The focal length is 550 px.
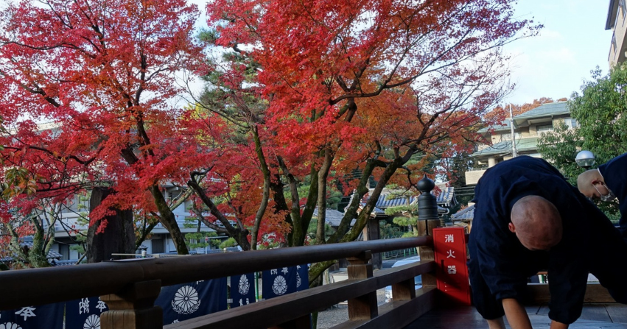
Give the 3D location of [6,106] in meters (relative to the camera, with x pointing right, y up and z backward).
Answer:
(-4.35, 0.82, -7.56)

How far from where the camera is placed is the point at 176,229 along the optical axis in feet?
29.2

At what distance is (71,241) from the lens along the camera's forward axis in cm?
1572

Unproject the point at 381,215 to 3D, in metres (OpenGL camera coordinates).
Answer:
(2.53, -1.89, -20.74)

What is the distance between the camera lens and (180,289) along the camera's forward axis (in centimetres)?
540

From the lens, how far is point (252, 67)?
39.1 feet

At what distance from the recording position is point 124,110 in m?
7.73

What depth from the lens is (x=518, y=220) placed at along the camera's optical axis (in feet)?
7.87

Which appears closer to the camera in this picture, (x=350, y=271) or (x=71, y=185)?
(x=350, y=271)

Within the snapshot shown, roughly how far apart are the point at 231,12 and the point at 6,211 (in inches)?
198

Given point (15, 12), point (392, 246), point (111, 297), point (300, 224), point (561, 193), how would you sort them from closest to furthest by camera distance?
1. point (111, 297)
2. point (561, 193)
3. point (392, 246)
4. point (15, 12)
5. point (300, 224)

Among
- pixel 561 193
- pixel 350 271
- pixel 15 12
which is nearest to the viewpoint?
pixel 561 193

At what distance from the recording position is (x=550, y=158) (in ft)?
51.1

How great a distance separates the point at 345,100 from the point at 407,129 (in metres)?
1.37

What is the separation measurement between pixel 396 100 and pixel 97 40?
483 cm

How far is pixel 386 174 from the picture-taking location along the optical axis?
30.6ft

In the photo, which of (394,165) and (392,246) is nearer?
(392,246)

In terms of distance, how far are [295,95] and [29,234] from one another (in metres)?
8.13

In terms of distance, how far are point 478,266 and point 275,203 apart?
7.05m

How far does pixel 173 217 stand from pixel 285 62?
3215mm

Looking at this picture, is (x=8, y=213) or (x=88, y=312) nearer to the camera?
(x=88, y=312)

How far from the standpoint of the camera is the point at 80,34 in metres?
7.69

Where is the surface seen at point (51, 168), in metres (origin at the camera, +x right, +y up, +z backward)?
(-4.02, -0.06, -8.28)
